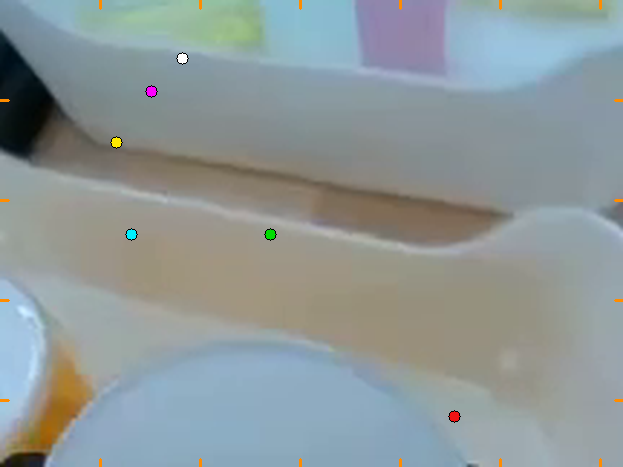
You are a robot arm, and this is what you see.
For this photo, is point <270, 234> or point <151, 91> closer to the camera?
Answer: Point <270, 234>, I think.
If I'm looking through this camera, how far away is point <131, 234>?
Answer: 23.0 cm or so.
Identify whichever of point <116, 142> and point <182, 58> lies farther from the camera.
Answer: Point <116, 142>, I'd say.
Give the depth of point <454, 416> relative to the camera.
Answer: Somewhere near 23.5 cm.
